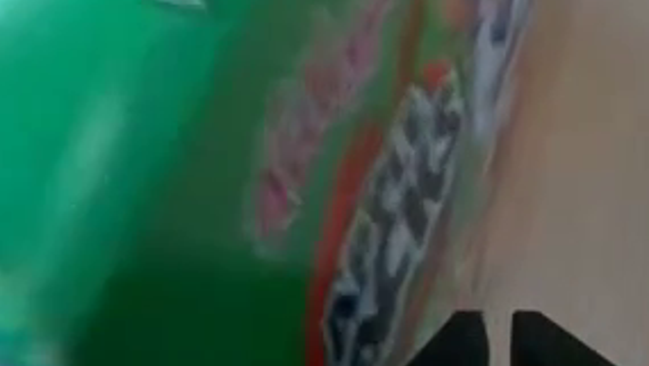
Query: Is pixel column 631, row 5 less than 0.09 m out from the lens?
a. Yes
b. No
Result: b.
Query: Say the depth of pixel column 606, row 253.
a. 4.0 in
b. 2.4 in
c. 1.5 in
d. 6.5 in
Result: d.
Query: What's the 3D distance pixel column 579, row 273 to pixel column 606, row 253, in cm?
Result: 0.9 cm
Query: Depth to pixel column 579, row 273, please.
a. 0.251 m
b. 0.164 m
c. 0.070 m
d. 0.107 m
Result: b.
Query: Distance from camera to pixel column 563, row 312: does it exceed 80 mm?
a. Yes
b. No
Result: a.
